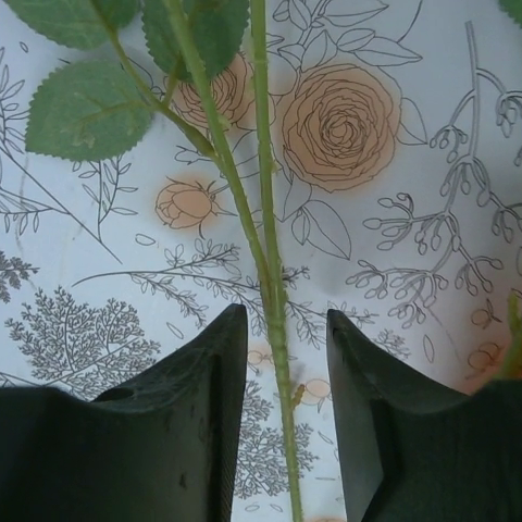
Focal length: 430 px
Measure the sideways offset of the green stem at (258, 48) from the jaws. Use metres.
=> left by 0.009 m
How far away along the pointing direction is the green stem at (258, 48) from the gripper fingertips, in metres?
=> 0.046 m
